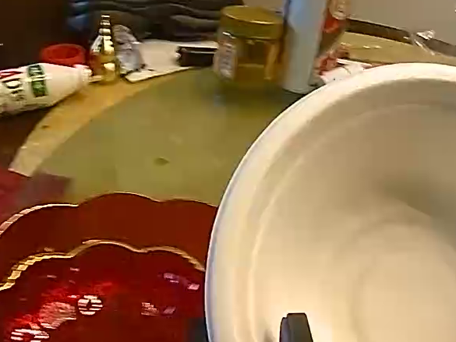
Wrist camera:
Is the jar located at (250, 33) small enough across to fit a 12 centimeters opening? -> Yep
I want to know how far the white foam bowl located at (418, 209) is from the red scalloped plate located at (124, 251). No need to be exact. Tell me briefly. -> Approximately 17 centimeters.
